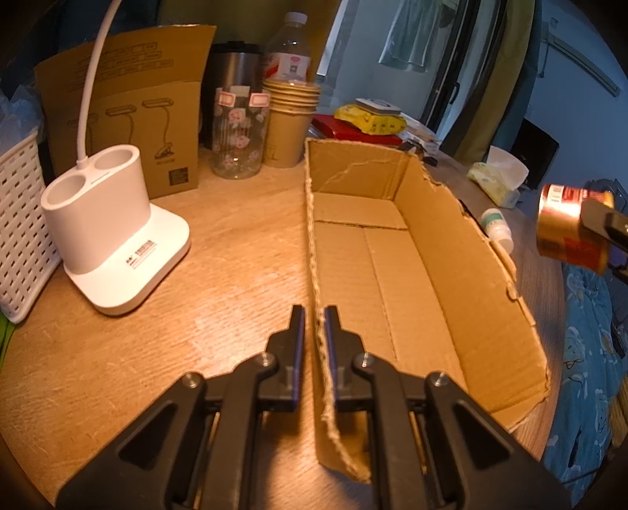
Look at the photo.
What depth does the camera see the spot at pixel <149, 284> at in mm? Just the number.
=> 136
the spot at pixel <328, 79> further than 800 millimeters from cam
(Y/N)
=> Y
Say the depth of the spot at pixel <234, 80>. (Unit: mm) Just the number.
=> 246
